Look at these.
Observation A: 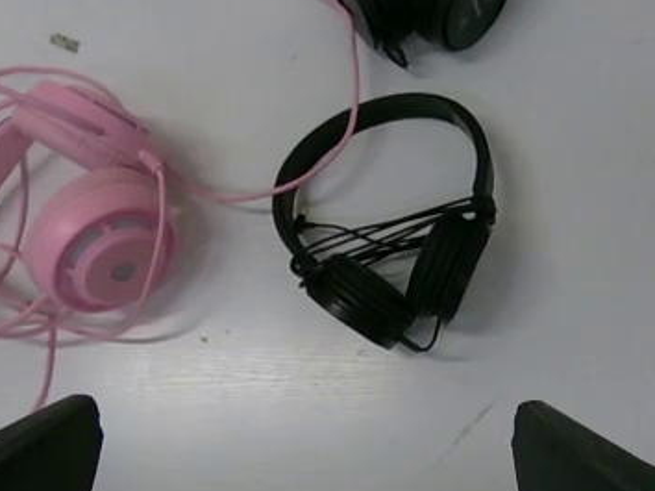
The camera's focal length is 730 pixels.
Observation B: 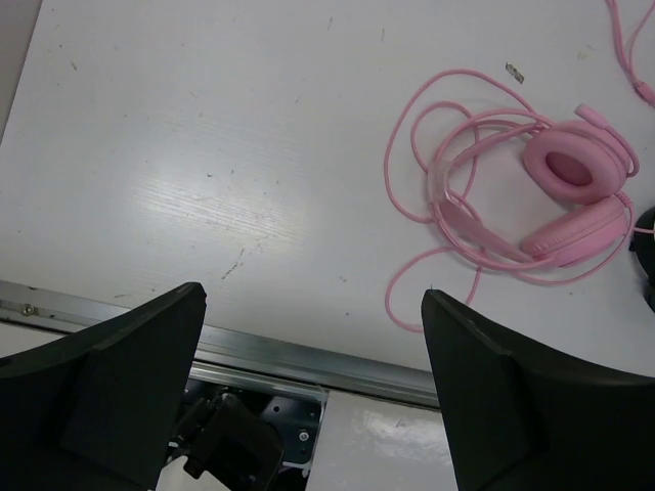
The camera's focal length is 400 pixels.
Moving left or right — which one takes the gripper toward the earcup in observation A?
left

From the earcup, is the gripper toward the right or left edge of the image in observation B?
left

